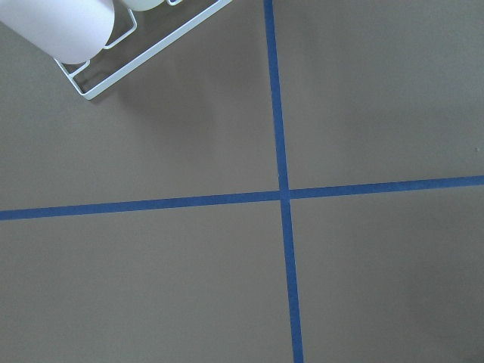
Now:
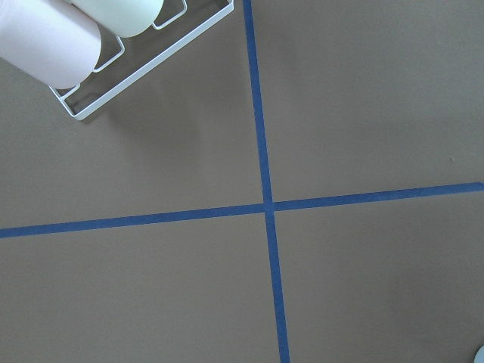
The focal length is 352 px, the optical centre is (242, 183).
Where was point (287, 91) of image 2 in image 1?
[307, 74]
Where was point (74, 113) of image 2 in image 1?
[83, 91]
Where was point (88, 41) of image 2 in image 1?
[101, 13]
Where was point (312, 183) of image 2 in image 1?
[330, 171]
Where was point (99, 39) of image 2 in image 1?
[112, 12]
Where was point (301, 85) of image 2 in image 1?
[321, 68]
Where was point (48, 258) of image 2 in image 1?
[54, 242]
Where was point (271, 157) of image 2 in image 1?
[288, 143]
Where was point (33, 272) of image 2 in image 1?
[39, 256]
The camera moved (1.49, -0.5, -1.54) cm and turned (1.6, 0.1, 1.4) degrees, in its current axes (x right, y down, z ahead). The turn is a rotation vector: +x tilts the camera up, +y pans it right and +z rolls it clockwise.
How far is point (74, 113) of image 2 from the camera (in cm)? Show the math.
In image 1: (83, 91)
Lens distortion: small
Corrected for the turn = (83, 91) rotated by (-1.6, -0.1, -1.4) degrees = (81, 105)
Shift in y = 105 − 113 = -8 px, too small to triangulate
Depth ≈ 40.6 cm
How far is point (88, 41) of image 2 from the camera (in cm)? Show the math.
In image 1: (101, 13)
Lens distortion: small
Corrected for the turn = (101, 13) rotated by (-1.6, -0.1, -1.4) degrees = (98, 28)
Shift in y = 28 − 41 = -13 px
Pixels from centre = 28 − 183 = -155 px
Depth = (focal length × move down − pixels from centre × move ahead) ÷ shift = (352 × (-0.5) − (-155) × (-1.54)) ÷ (-13) = (-176 − 238.7) ÷ (-13) = -414.7 ÷ (-13) = 31.9 cm
